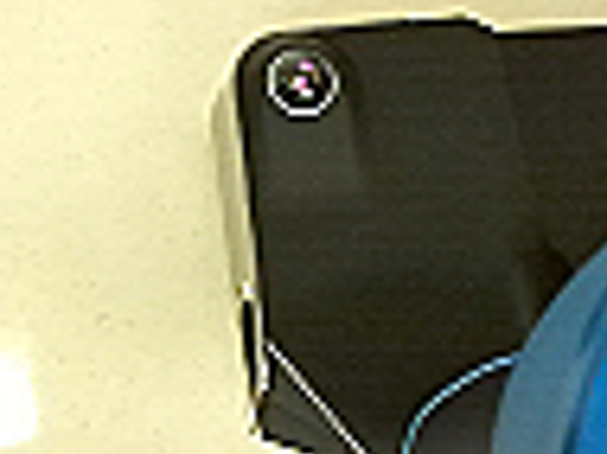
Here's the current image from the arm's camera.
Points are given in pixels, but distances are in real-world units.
What's the distance between the point at (418, 35) and the point at (137, 9)? Tell me briefly.
About 455 mm apart.
What's the distance between the point at (361, 214) and the point at (514, 278)? Tell me briefly.
About 124 mm apart.
What's the distance between the point at (405, 258) and the point at (188, 47)? Tell me briefly.
About 499 mm apart.
Say the depth of the point at (405, 258). Tell me briefly.
Depth: 423 mm.
quick q: the point at (137, 9) farther from cam than the point at (361, 214)? Yes or no?
yes
What's the depth to the point at (514, 278)? Tell me briefly.
About 414 mm from the camera.
